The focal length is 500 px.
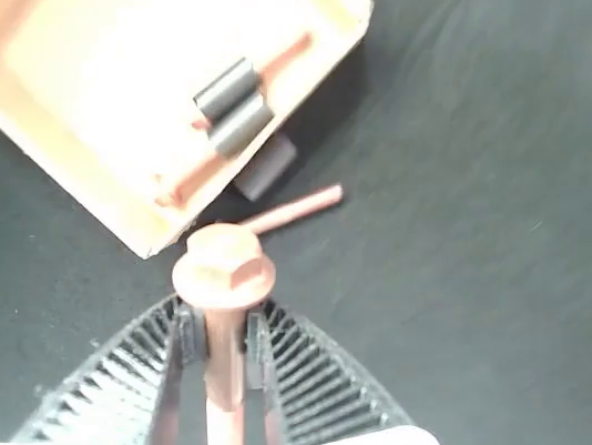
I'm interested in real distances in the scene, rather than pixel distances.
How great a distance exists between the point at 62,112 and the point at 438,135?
199 millimetres

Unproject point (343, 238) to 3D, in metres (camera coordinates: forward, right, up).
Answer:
(0.273, 0.025, -0.008)

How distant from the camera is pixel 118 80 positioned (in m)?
0.265

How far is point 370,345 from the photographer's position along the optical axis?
276 millimetres

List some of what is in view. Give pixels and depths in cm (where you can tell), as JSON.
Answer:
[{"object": "loose sleeve", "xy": [268, 171], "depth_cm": 26.1}, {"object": "loose bolt", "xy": [298, 210], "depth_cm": 26.8}, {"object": "copper bolt", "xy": [224, 277]}]

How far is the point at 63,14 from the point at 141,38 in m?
0.044

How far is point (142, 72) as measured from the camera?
264 millimetres

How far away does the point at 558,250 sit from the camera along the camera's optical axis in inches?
10.54

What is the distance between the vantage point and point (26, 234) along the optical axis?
283 millimetres

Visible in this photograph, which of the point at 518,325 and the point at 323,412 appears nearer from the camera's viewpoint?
the point at 323,412

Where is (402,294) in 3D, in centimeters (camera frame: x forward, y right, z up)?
(27.3, 5.7, -3.9)

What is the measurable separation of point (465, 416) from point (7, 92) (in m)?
0.295

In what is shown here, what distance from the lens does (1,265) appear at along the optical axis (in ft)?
0.934

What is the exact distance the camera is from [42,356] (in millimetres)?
286

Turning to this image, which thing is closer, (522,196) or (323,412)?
(323,412)

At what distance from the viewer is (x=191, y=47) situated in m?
0.262

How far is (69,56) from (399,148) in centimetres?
18.2

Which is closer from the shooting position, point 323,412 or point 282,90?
point 323,412
